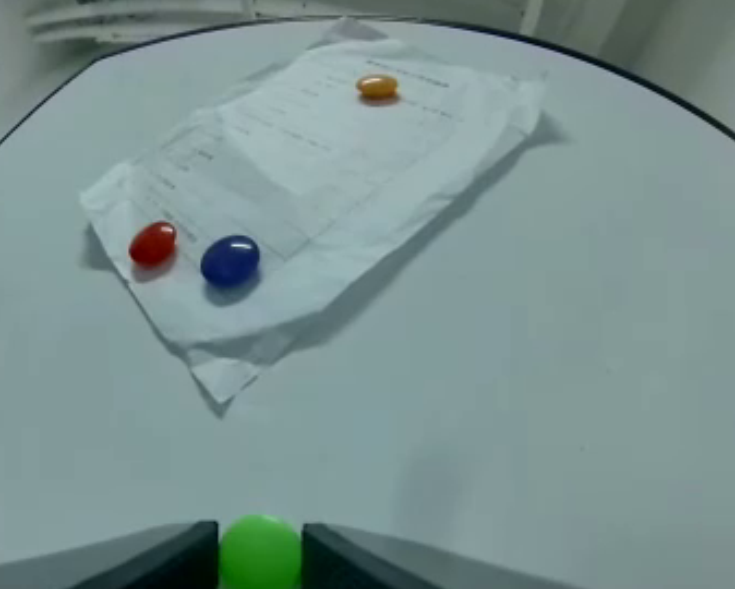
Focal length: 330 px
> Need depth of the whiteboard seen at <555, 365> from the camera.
130 millimetres
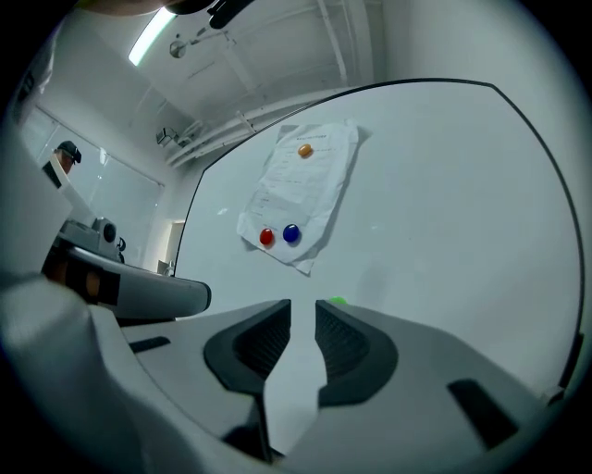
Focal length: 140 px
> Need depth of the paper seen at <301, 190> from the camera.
243 millimetres
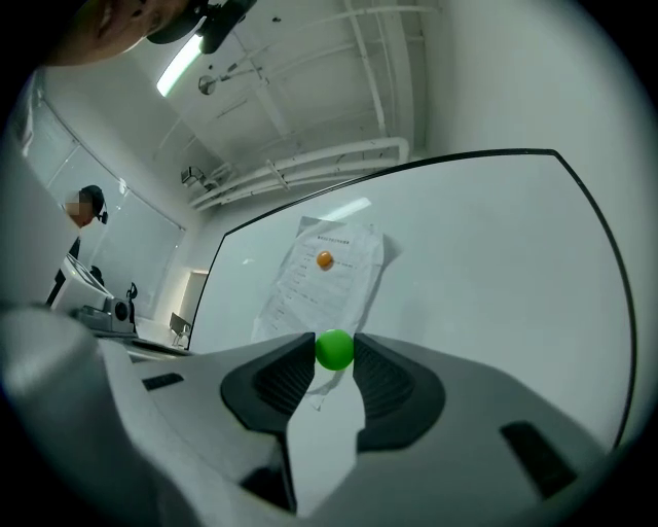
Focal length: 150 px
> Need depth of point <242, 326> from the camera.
331 millimetres
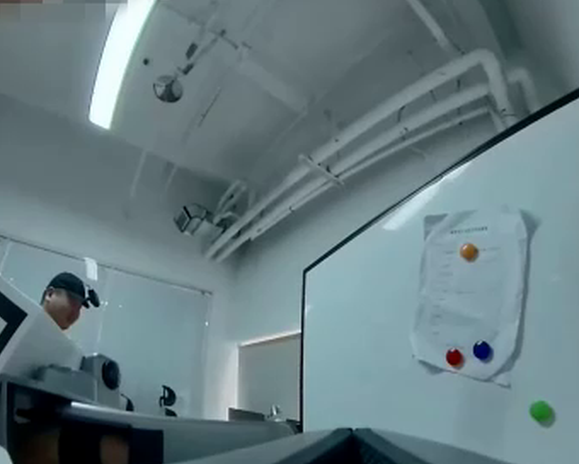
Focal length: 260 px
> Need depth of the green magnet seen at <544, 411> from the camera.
172 millimetres
